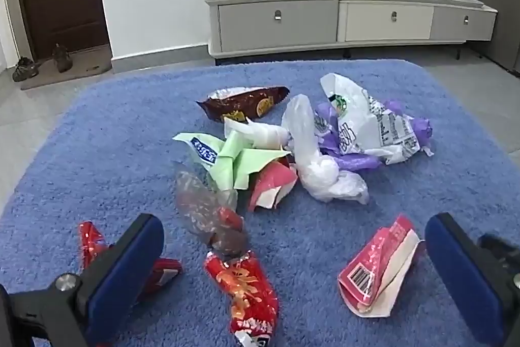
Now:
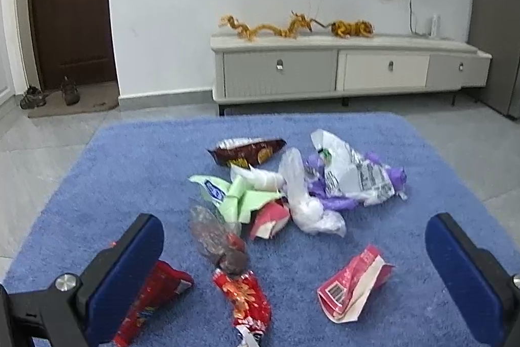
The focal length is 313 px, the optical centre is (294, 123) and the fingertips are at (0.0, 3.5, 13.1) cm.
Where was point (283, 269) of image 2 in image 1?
[292, 248]
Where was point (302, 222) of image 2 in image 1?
[313, 186]
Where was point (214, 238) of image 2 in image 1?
[204, 211]
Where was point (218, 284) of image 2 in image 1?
[212, 272]
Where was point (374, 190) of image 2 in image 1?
[397, 145]
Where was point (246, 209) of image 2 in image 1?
[243, 173]
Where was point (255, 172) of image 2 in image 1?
[253, 126]
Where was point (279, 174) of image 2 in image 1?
[283, 128]
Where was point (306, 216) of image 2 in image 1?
[318, 179]
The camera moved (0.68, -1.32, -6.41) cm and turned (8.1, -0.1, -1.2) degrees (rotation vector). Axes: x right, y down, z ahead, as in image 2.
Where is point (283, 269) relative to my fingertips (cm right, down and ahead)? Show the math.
Same point in image 1: (292, 248)
Lens distortion: too large to triangulate
Estimated depth ≈ 27.4 cm
Right of the camera ≈ -1.0 cm
Down from the camera ≈ 13.9 cm
From the fingertips = (right, down, depth) − fingertips = (-1.0, 13.9, 27.4) − (0.0, 3.5, 13.1) = (-1.0, 10.4, 14.3) cm
Is that point where the fingertips would close? no
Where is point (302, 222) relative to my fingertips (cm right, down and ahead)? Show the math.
Same point in image 1: (313, 186)
Lens distortion: too large to triangulate
Estimated depth ≈ 30.7 cm
Right of the camera ≈ 0.8 cm
Down from the camera ≈ 10.0 cm
From the fingertips = (right, down, depth) − fingertips = (0.8, 10.0, 30.7) − (0.0, 3.5, 13.1) = (0.8, 6.5, 17.6) cm
Is that point where the fingertips would close? no
